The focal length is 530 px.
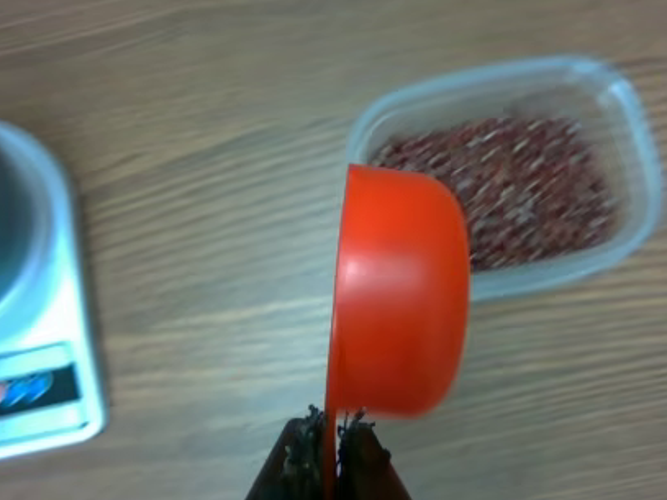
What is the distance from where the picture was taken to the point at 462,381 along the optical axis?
33.2cm

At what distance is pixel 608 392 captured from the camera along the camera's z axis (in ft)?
1.064

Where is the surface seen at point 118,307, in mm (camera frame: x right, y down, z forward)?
(-142, 38, 354)

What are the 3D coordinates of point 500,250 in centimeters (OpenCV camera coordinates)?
(9.7, 0.0, 30.6)

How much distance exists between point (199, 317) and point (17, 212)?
0.121 m

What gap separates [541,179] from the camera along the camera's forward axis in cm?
30.9

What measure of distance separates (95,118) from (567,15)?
33.6cm

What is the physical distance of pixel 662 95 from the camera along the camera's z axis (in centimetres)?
34.9

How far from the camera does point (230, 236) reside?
0.356 meters

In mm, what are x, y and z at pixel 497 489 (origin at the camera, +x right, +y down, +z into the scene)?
(100, 146, 321)

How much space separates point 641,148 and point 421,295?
234 mm

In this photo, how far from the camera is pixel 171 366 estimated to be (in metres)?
0.346

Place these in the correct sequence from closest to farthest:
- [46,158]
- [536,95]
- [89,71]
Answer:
1. [536,95]
2. [46,158]
3. [89,71]

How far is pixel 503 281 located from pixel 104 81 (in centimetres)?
30.5

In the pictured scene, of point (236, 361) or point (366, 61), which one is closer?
point (236, 361)

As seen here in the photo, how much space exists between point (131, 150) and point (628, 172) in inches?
12.27

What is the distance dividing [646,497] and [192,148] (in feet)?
1.191

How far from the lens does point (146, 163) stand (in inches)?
14.47

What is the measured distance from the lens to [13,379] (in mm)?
331

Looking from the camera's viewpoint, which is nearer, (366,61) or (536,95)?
(536,95)

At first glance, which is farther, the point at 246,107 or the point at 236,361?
the point at 246,107

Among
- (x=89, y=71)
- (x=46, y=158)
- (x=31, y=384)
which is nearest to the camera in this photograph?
(x=31, y=384)

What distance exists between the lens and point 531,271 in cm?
26.6
